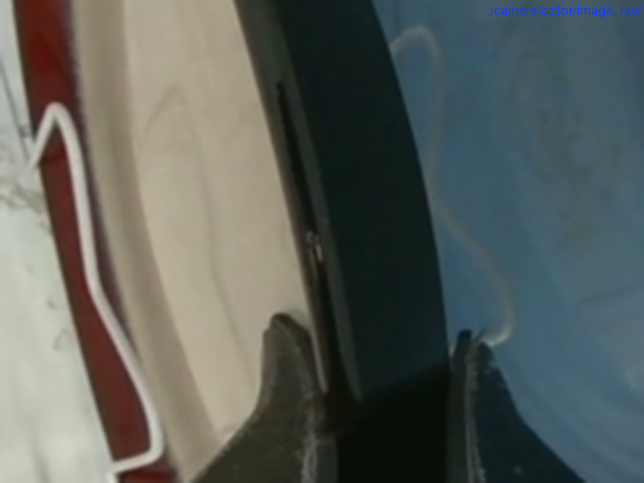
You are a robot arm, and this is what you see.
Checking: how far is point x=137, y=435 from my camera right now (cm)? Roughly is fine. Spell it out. Twenty-seven centimetres
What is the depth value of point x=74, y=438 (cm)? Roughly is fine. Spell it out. Twenty-nine centimetres
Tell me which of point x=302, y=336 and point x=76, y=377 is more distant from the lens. Point x=76, y=377
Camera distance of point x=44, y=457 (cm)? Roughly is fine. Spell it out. Twenty-eight centimetres
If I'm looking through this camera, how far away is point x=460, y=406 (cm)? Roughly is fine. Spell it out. Eleven centimetres
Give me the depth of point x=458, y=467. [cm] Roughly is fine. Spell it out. Nine centimetres
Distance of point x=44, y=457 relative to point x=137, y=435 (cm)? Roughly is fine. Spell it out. Four centimetres
